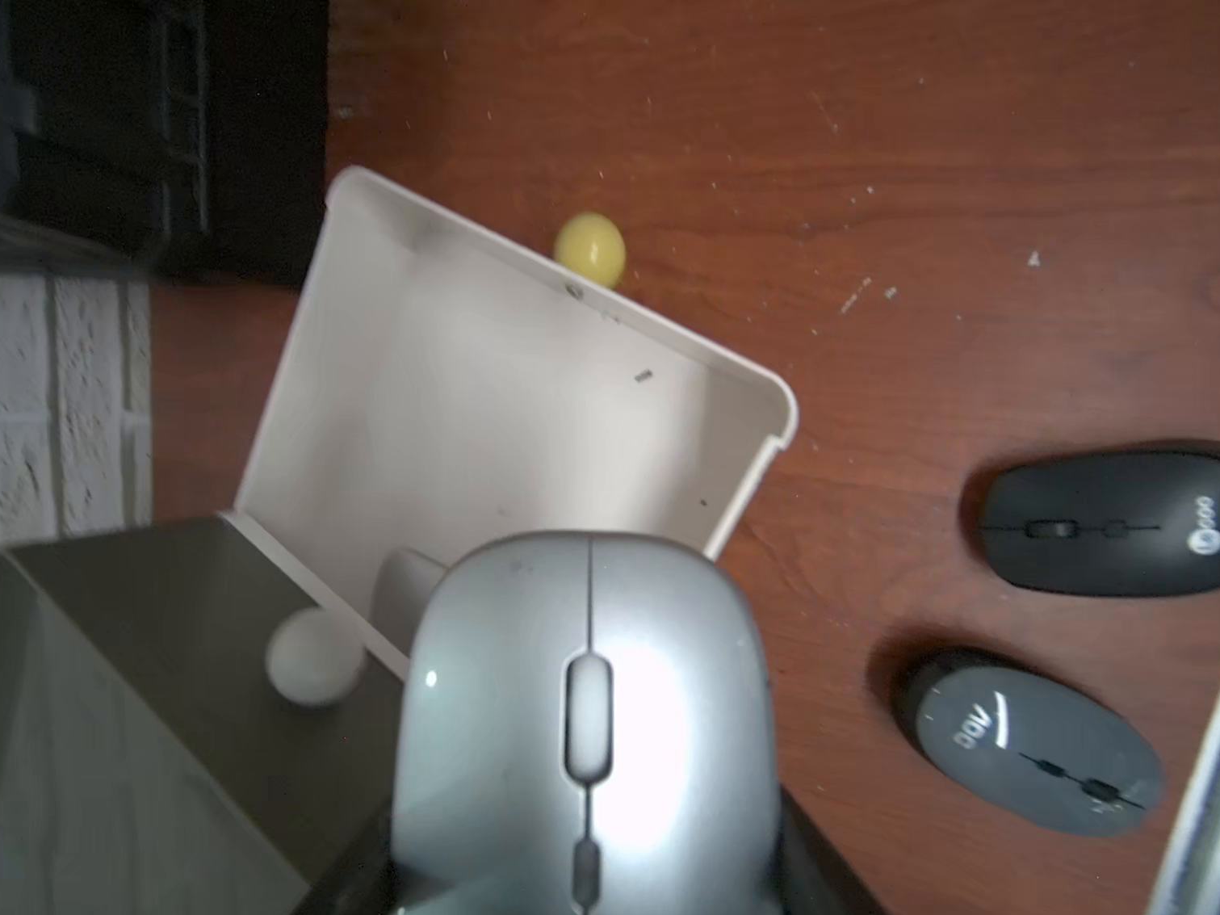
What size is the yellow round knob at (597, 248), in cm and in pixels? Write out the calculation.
Physical size ~ 3.3 cm
Edge pixels: (561, 230), (624, 262)
Apparent size = sqrt((624 - 561)**2 + (262 - 230)**2) = 71 px
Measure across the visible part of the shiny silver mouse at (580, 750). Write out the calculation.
Physical size ~ 5.5 cm
Edge pixels: (399, 749), (774, 752)
Apparent size = sqrt((774 - 399)**2 + (752 - 749)**2) = 375 px
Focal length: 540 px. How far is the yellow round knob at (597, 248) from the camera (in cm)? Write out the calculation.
Depth = focal length * physical size / apparent size = 540 * 3.3 / 71 = 25.1 cm
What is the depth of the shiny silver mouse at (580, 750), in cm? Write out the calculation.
Depth = focal length * physical size / apparent size = 540 * 5.5 / 375 = 7.9 cm
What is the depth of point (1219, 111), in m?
0.217
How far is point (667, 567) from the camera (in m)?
0.087
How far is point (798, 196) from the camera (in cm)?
27.4
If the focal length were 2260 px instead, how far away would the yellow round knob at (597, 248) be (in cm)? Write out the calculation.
Depth = focal length * physical size / apparent size = 2260 * 3.3 / 71 = 105.0 cm
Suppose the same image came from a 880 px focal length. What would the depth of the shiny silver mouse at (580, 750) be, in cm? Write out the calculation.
Depth = focal length * physical size / apparent size = 880 * 5.5 / 375 = 12.9 cm
